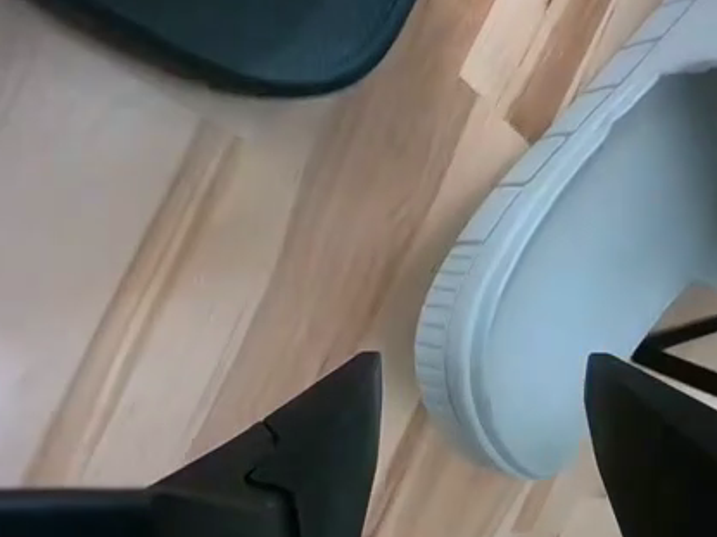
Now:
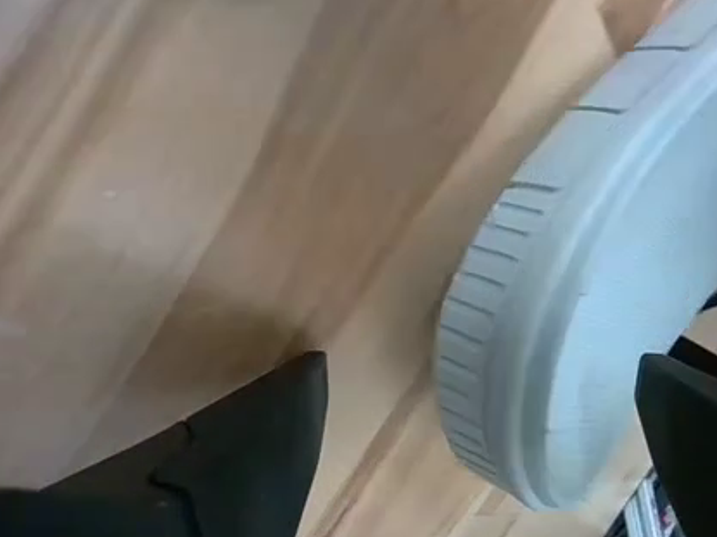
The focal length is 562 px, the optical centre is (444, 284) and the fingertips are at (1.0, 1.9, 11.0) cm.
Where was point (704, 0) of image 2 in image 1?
[587, 97]
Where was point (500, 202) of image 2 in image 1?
[449, 255]
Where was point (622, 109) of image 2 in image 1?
[525, 182]
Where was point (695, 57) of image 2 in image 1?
[569, 139]
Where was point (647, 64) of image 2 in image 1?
[544, 148]
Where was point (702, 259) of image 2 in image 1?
[650, 280]
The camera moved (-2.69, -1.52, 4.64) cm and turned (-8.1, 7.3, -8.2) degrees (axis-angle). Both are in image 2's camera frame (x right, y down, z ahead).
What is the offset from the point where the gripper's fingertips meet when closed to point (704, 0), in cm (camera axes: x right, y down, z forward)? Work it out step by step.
Same point in image 1: (587, 97)
Lens distortion: small
Without the rotation = (587, 97) rotated by (8.1, -7.3, 8.2) degrees = (550, 29)
Parallax in x = 550 - 704 = -154 px
Pixels from centre = 550 - 444 = 106 px
Depth = (focal length × move right - pixels from centre × move ahead) / parallax = (562 × (-2.69) - 106 × 4.64) / (-154) = (-1511.78 - 491.84) / (-154) = -2003.62 / (-154) = 13.0 cm
Right of the camera ≈ 6.1 cm
Down from the camera ≈ -6.7 cm
Offset = (right, down, depth) - fingertips = (6.1, -6.7, 13.0) - (1.0, 1.9, 11.0) = (5.1, -8.6, 2.0) cm
Between the fingers? no
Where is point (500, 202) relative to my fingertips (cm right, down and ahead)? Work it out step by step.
Same point in image 1: (449, 255)
Lens distortion: small
Without the rotation = (449, 255) rotated by (8.1, -7.3, 8.2) degrees = (387, 170)
Parallax in x = 387 - 500 = -113 px
Pixels from centre = 387 - 444 = -57 px
Depth = (focal length × move right - pixels from centre × move ahead) / parallax = (562 × (-2.69) - (-57) × 4.64) / (-113) = (-1511.78 - (-264.48)) / (-113) = -1247.3 / (-113) = 11.0 cm
Right of the camera = (x - centre x) × depth / focal length = (500 - 444) × 11.0 / 562 = 1.1 cm
Down from the camera = (y - centre y) × depth / focal length = (202 - 284) × 11.0 / 562 = -1.6 cm
Offset = (right, down, depth) - fingertips = (1.1, -1.6, 11.0) - (1.0, 1.9, 11.0) = (0.1, -3.5, 0.0) cm
Between the fingers? no
